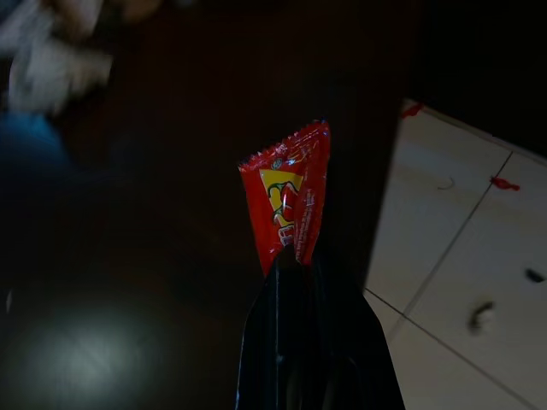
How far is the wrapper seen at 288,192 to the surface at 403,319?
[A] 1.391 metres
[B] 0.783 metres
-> [B]
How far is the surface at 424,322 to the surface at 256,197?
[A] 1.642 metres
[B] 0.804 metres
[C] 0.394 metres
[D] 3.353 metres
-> [B]
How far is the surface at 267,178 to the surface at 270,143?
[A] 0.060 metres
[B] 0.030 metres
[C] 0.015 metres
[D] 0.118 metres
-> [B]
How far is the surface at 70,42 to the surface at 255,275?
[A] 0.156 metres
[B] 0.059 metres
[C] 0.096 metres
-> [A]
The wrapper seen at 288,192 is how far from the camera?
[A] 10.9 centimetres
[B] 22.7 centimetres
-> [A]
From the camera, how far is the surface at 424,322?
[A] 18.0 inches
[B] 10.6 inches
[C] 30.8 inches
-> [C]
